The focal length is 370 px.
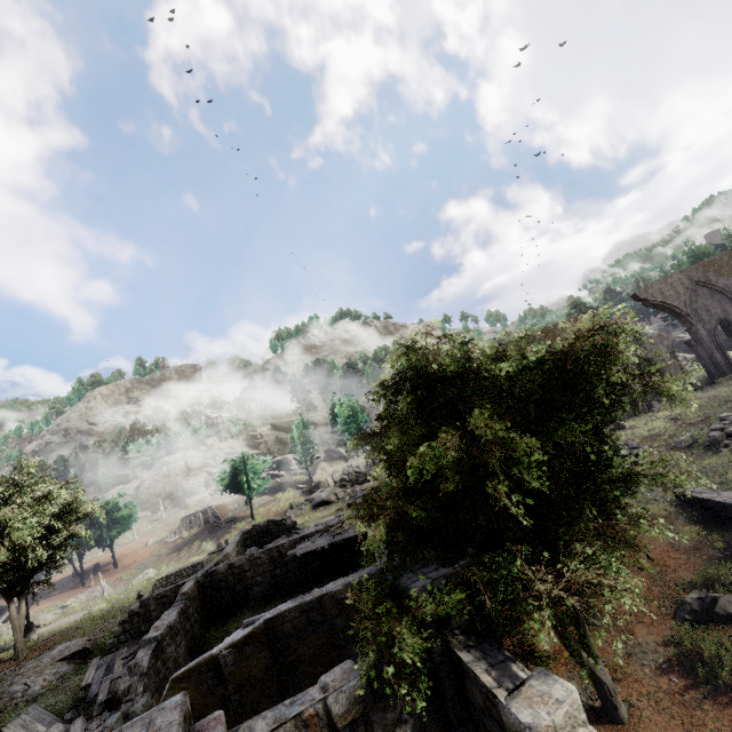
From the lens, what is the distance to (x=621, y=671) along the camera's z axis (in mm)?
9711

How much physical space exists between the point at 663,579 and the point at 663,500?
5.89m

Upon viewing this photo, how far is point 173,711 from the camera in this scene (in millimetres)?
5348

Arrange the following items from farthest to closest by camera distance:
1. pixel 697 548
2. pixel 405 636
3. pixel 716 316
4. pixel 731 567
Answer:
pixel 716 316 > pixel 697 548 > pixel 731 567 > pixel 405 636

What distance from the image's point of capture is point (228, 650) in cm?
1056

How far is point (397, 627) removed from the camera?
5754 millimetres

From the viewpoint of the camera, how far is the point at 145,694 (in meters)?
12.5

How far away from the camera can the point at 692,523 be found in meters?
14.5

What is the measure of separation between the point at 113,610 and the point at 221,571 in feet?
42.8

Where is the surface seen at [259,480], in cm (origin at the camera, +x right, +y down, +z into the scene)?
(-1442, 1550, 4934)

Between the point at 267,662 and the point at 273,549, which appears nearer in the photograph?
the point at 267,662

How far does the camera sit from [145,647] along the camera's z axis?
45.7 ft

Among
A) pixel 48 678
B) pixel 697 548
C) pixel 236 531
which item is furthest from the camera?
pixel 236 531

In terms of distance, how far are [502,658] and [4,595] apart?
96.2ft

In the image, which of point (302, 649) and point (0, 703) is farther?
point (0, 703)

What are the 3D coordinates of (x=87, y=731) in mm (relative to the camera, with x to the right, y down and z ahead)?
(-9411, 12348, 12367)

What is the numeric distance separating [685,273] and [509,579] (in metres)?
38.9

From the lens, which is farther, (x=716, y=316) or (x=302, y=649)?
(x=716, y=316)

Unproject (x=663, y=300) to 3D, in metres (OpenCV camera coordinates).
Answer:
(26.36, -5.82, 32.38)

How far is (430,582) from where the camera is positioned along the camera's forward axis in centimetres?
632

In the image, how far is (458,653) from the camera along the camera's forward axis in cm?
575

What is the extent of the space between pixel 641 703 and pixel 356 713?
8.06 metres

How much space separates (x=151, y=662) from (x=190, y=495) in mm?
72320
